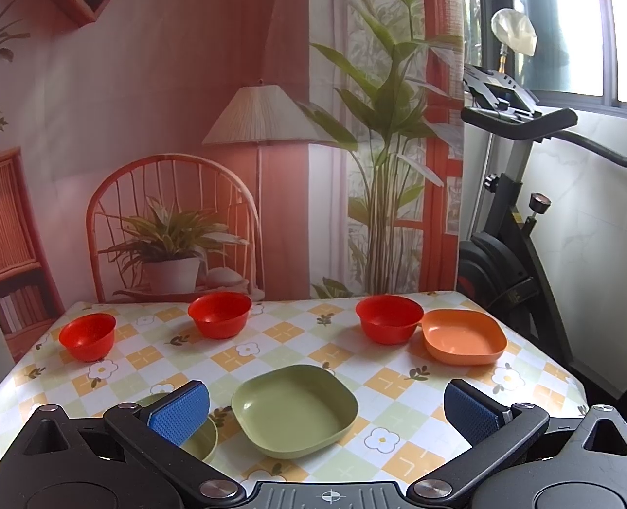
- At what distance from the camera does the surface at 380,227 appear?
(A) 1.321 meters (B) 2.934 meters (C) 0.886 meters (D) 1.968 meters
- (C) 0.886 meters
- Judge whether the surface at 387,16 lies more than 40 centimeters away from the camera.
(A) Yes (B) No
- (A) Yes
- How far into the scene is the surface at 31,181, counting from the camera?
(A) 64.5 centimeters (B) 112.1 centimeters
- (A) 64.5 centimeters
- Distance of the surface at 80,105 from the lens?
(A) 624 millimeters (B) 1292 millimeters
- (A) 624 millimeters
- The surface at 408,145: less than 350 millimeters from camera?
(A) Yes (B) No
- (B) No
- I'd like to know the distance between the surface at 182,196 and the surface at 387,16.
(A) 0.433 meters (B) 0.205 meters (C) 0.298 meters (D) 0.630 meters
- (D) 0.630 meters
